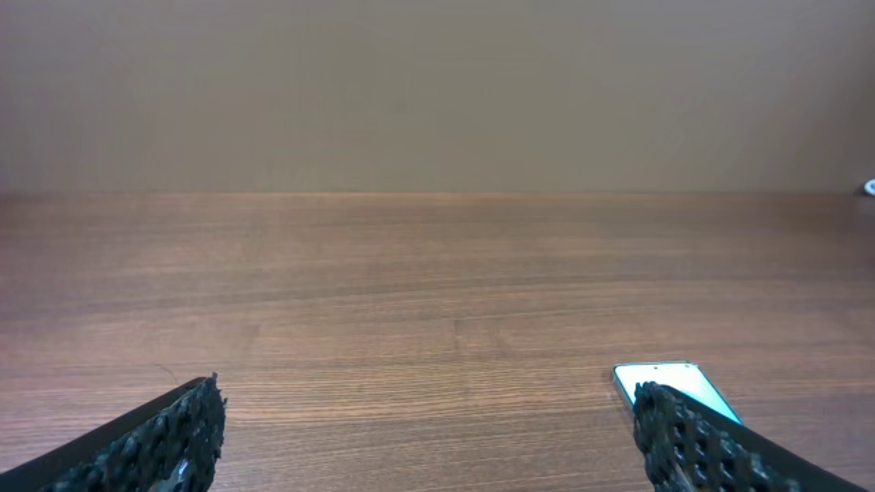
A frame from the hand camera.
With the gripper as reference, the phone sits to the right.
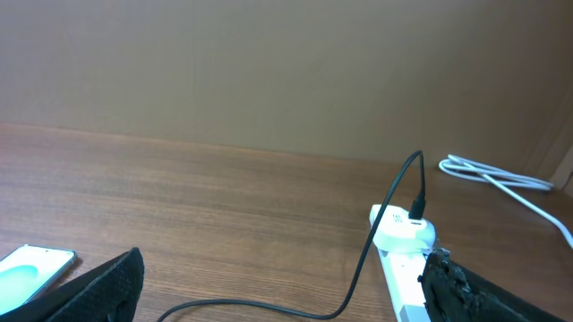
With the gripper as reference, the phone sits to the left.
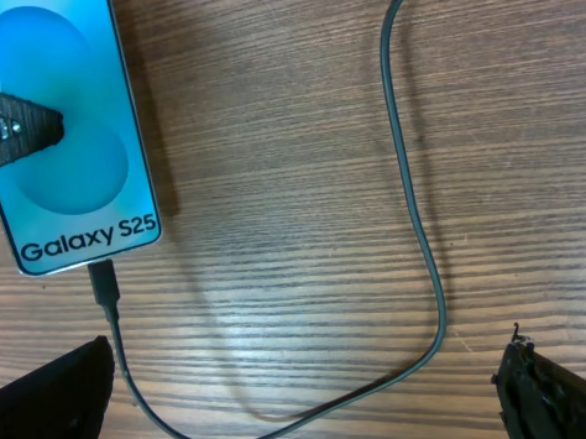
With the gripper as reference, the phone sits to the left.
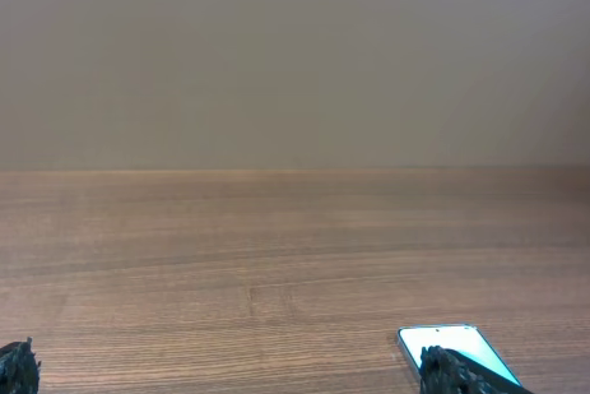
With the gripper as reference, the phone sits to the right.
